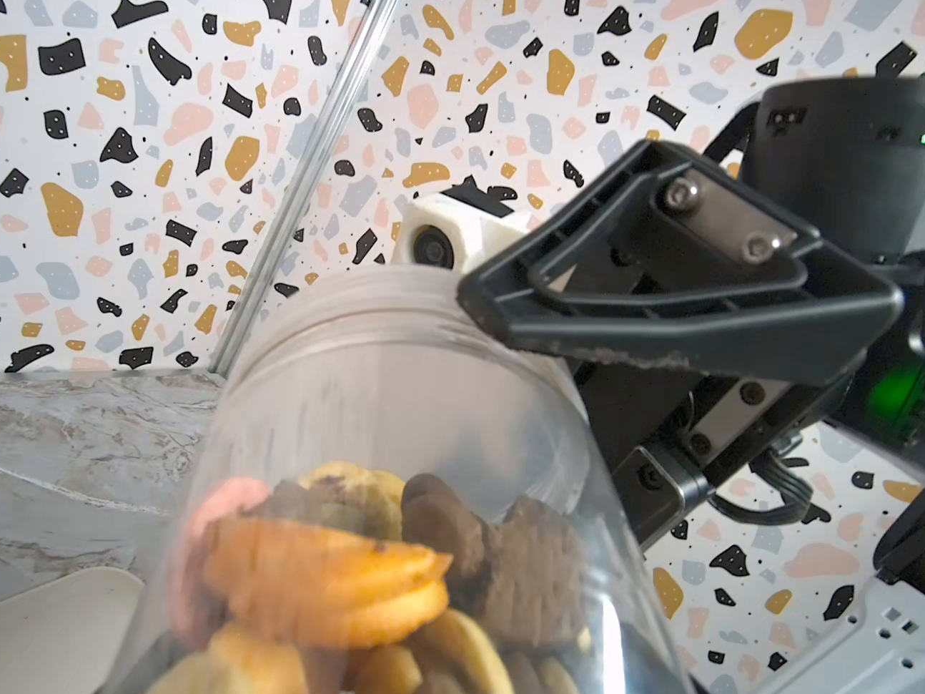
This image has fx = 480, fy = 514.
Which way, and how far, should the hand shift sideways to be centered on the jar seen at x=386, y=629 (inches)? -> 0.1 in left
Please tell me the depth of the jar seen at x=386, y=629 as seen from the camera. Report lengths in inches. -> 2.2 in
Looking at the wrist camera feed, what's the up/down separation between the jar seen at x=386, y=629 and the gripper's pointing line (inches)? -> 1.5 in up
